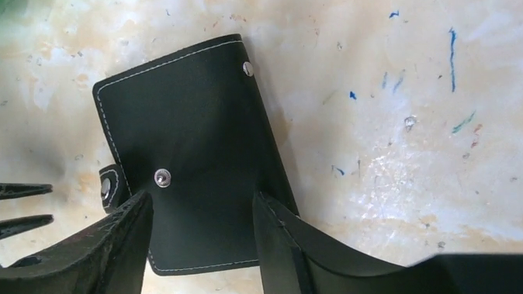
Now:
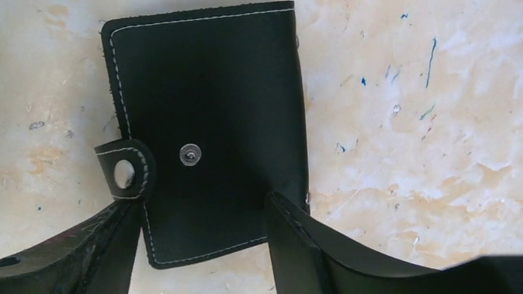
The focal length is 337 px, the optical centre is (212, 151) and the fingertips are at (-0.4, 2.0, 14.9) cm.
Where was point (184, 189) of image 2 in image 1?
[169, 207]
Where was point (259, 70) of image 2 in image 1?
[209, 101]
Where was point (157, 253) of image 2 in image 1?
[157, 260]
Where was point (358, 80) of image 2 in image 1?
[344, 94]
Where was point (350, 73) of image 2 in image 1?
[332, 88]
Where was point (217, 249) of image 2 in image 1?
[215, 263]
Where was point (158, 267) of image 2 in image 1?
[159, 273]
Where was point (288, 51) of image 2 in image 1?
[235, 80]
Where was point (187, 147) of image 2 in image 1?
[159, 171]
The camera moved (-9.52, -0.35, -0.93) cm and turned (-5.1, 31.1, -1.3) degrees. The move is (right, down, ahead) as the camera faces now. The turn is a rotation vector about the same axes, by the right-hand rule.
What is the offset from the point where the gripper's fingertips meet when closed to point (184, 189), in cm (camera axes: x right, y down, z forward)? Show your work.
Match in image 1: (169, 207)
Lens distortion: small
Without the rotation = (169, 207) rotated by (5.1, -31.1, 1.3) degrees = (-54, 183)
Disparity in x = -54 - 184 = -238 px
Pixels from centre = -54 - 212 = -266 px
Depth = (focal length × move right - pixels from centre × move ahead) / disparity = (337 × (-9.52) - (-266) × (-0.93)) / (-238) = (-3208.24 - 247.38) / (-238) = -3455.62 / (-238) = 14.5 cm
Right of the camera = (x - centre x) × depth / focal length = (184 - 212) × 14.5 / 337 = -1.2 cm
Down from the camera = (y - centre y) × depth / focal length = (189 - 151) × 14.5 / 337 = 1.6 cm
Offset = (right, down, depth) - fingertips = (-1.2, 1.6, 14.5) - (-0.4, 2.0, 14.9) = (-0.8, -0.4, -0.4) cm
Would closing now pinch that exact spot? yes
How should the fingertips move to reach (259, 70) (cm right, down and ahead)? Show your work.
Match in image 1: (209, 101)
Lens distortion: small
Without the rotation = (209, 101) rotated by (5.1, -31.1, 1.3) degrees = (4, 55)
Disparity in x = 4 - 259 = -255 px
Pixels from centre = 4 - 212 = -208 px
Depth = (focal length × move right - pixels from centre × move ahead) / disparity = (337 × (-9.52) - (-208) × (-0.93)) / (-255) = (-3208.24 - 193.44) / (-255) = -3401.68 / (-255) = 13.3 cm
Right of the camera = (x - centre x) × depth / focal length = (259 - 212) × 13.3 / 337 = 1.9 cm
Down from the camera = (y - centre y) × depth / focal length = (70 - 151) × 13.3 / 337 = -3.2 cm
Offset = (right, down, depth) - fingertips = (1.9, -3.2, 13.3) - (-0.4, 2.0, 14.9) = (2.3, -5.2, -1.6) cm
Would closing now pinch that exact spot? no
